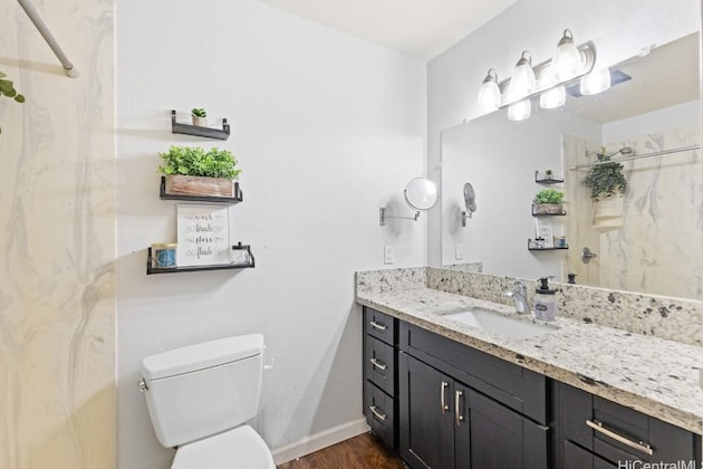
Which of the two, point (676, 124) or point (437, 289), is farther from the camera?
point (437, 289)

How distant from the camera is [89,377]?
1.28 meters

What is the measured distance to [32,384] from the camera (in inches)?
48.1

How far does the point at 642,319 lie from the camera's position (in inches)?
46.0

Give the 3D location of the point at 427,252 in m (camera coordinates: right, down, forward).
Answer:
(0.54, 0.13, 2.19)

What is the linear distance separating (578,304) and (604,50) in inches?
42.6

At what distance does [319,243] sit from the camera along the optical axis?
70.9 inches

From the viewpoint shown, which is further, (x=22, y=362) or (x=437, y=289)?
(x=437, y=289)

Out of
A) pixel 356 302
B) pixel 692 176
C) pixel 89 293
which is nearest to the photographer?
pixel 692 176

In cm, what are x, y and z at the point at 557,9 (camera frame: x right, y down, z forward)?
(97, -106, 144)

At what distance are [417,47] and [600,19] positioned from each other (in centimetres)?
102

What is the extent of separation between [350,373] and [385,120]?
164cm

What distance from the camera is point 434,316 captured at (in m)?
1.44

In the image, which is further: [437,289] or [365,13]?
[437,289]

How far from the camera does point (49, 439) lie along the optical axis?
1237mm

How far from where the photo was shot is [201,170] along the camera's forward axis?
1.37m

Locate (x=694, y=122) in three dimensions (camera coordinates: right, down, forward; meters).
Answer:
(1.19, -0.39, 1.07)

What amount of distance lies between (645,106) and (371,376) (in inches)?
72.0

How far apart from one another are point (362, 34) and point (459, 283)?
1656 millimetres

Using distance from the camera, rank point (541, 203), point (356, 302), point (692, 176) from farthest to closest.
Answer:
point (356, 302) → point (541, 203) → point (692, 176)

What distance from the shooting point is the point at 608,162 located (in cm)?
128

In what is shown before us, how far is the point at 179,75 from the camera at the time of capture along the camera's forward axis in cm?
145

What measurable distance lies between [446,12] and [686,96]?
117cm
